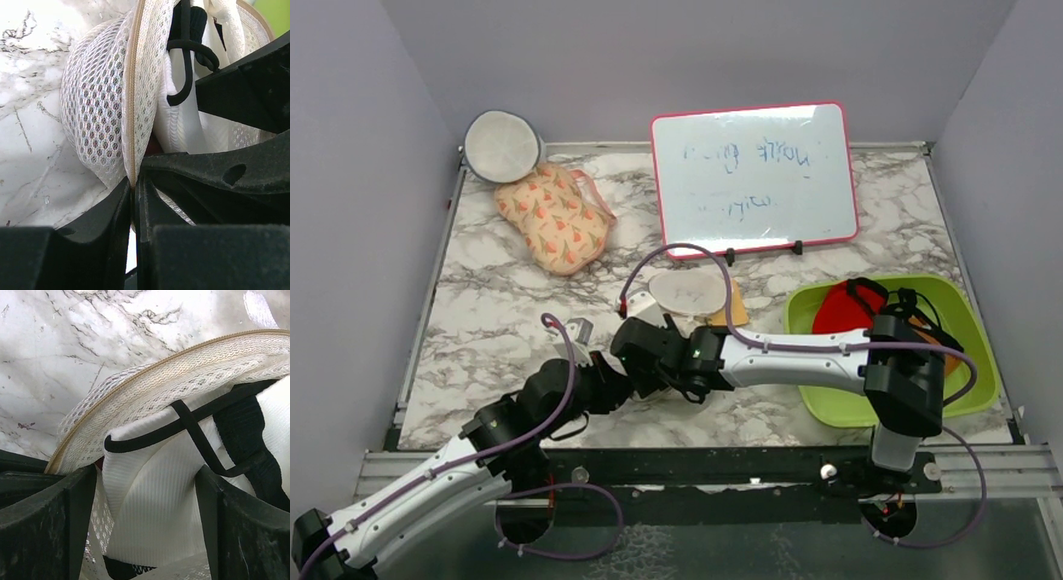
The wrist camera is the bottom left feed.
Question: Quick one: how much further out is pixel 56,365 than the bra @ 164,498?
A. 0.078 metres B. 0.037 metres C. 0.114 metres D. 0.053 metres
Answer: A

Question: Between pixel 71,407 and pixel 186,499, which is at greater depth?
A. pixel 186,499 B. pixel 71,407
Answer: B

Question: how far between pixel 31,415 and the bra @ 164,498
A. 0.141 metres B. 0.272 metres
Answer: A

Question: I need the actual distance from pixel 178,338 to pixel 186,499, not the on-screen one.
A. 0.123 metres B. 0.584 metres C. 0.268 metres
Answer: A

